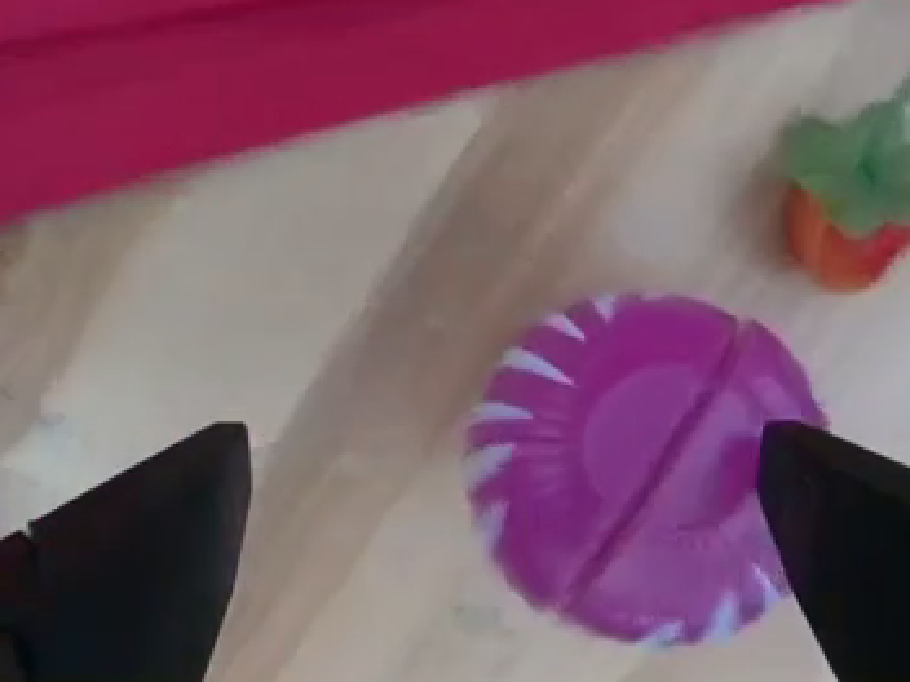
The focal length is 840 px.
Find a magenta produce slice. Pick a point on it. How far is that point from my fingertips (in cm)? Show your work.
Where the fingertips would meet: pixel (513, 467), depth ≈ 11.0 cm
Magenta produce slice: pixel (637, 468), depth ≈ 11.6 cm
Forward = object depth − fingertip depth = 11.6 − 11.0 = 0.6 cm
Right of the fingertips ≈ 1.8 cm
Down from the fingertips ≈ 0.1 cm
Straight-line distance = √(forward² + right² + down²) = √(0.6² + 1.8² + 0.1²) = 1.9 cm
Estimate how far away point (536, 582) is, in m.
0.119
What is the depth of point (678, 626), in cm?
11.9
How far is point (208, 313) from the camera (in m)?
0.134
